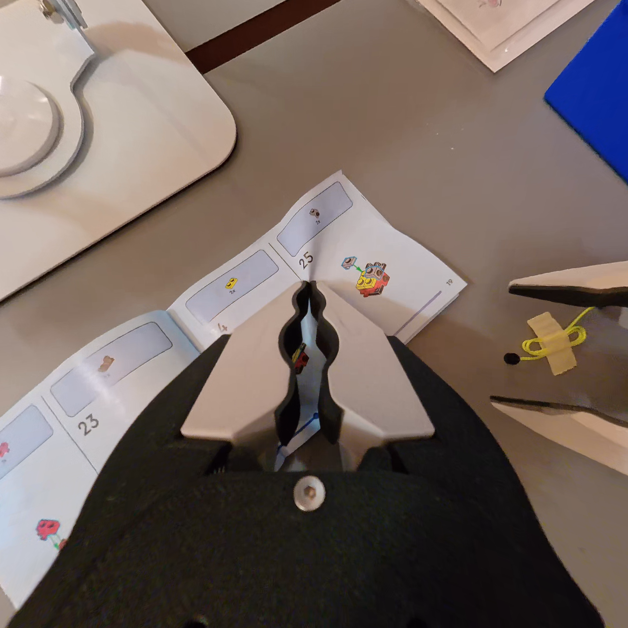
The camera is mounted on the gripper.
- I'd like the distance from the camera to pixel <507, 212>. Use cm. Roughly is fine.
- Approx. 17 centimeters.
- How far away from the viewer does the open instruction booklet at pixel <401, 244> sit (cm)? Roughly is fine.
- Approx. 16 centimeters.
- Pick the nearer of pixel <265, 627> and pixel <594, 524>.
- Pixel <265, 627>.
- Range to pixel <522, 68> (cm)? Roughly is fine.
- Approx. 18 centimeters.
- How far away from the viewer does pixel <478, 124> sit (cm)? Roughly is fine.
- Approx. 18 centimeters.
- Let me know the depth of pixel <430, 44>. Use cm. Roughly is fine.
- Approx. 18 centimeters.
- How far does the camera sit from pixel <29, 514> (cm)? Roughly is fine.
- Approx. 12 centimeters.
